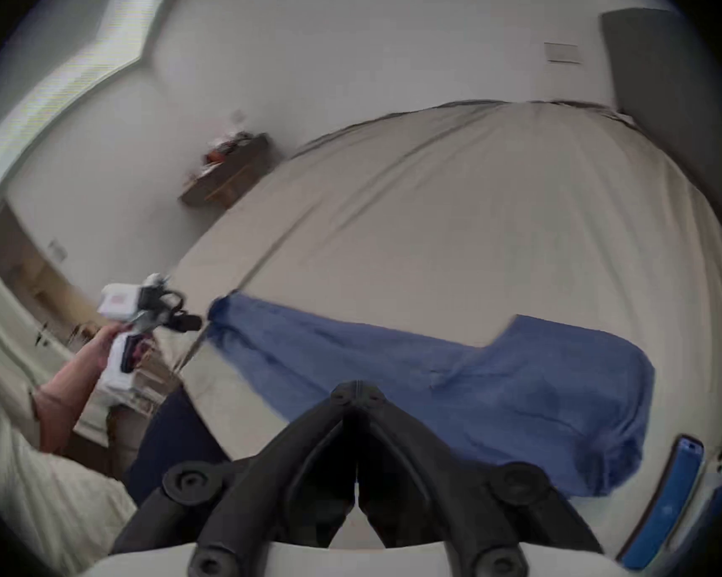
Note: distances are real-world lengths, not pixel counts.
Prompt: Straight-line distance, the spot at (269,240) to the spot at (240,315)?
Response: 27.3 centimeters

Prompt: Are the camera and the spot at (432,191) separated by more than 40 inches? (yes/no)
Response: no

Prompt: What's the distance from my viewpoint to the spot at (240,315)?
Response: 44.1 centimeters

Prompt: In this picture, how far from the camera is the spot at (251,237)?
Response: 71.1 centimeters

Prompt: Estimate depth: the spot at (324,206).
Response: 62.5 centimeters

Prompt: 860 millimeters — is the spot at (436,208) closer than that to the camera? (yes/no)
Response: yes

